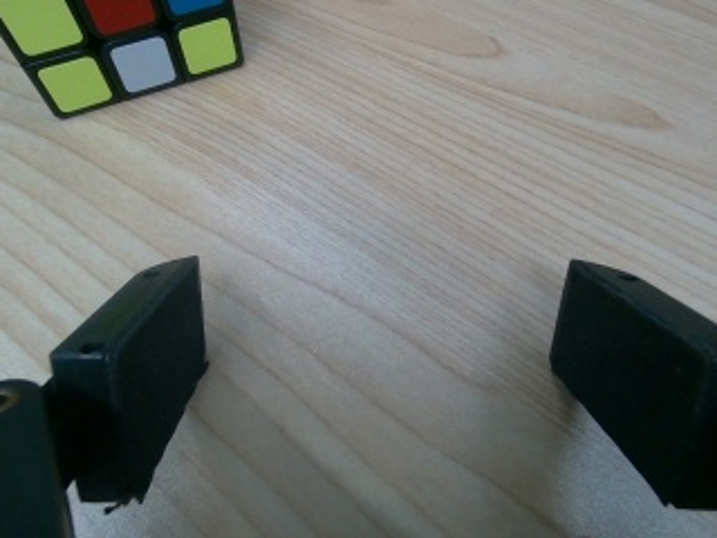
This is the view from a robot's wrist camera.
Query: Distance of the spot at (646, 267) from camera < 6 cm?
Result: No
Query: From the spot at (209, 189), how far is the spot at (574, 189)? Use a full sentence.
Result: From the spot at (209, 189) to the spot at (574, 189) it is 9.3 cm.
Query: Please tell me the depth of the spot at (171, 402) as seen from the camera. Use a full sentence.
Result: Relative to the camera, the spot at (171, 402) sits at a depth of 7.2 cm.
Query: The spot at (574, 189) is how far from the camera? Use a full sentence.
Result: The distance between the lens and the spot at (574, 189) is 12.7 cm.
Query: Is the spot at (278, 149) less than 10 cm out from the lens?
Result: No
